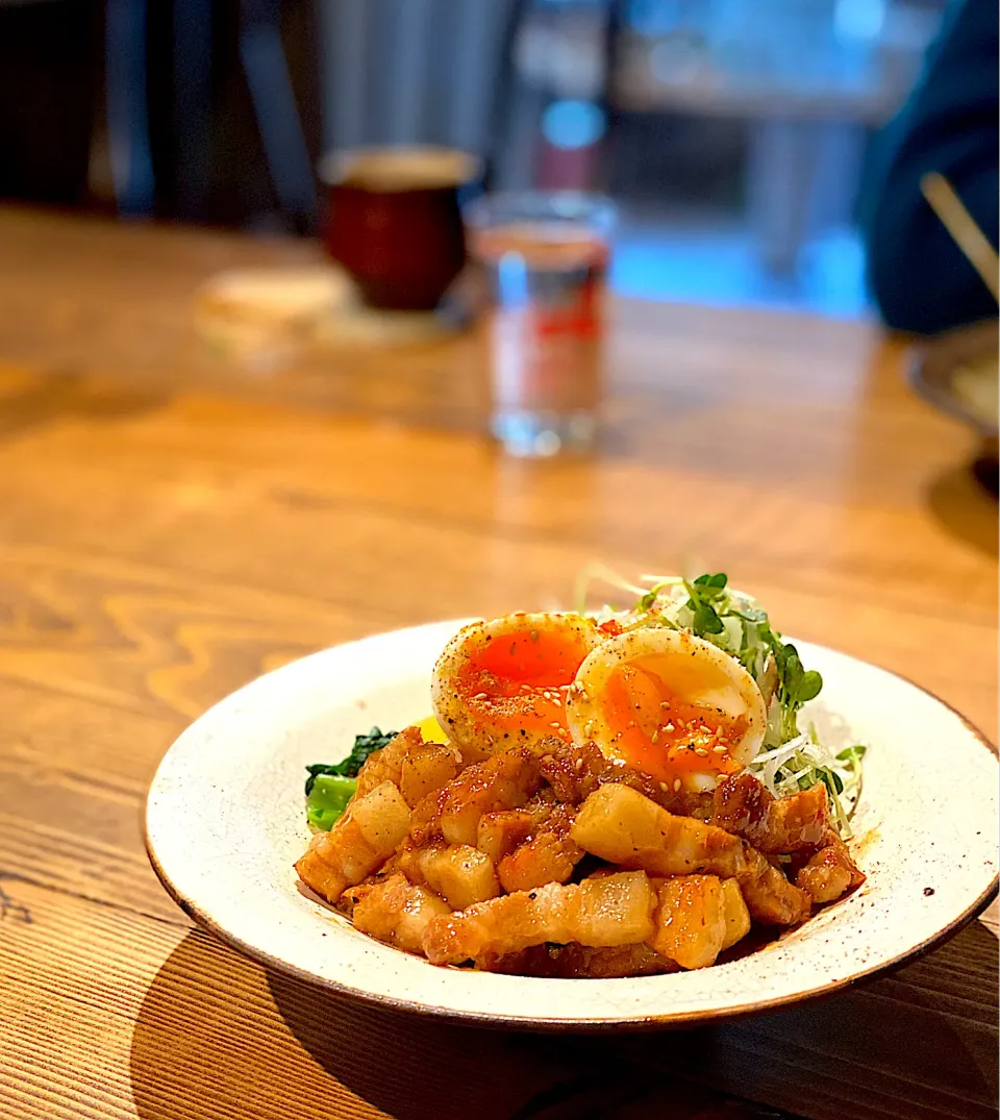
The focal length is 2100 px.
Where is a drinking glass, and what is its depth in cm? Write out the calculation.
Position in the image: (545, 315)
Edges: (540, 192), (549, 453)
Apparent size = √((549 - 540)² + (453 - 192)²) = 261 px
Physical size ≈ 12.6 cm
Depth = focal length × physical size / apparent size = 2100 × 12.6 / 261 = 101.4 cm
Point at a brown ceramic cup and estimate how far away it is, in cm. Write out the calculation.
Position in the image: (398, 221)
Edges: (391, 147), (406, 309)
Apparent size = √((406 - 391)² + (309 - 147)²) = 163 px
Physical size ≈ 9.3 cm
Depth = focal length × physical size / apparent size = 2100 × 9.3 / 163 = 119.8 cm
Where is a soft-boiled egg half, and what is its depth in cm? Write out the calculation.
Position in the image: (669, 705)
Edges: (577, 678), (763, 737)
Apparent size = √((763 - 577)² + (737 - 678)²) = 195 px
Physical size ≈ 5.1 cm
Depth = focal length × physical size / apparent size = 2100 × 5.1 / 195 = 54.9 cm
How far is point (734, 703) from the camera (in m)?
0.546
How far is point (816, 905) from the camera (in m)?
0.527
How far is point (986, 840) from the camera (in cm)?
52.9
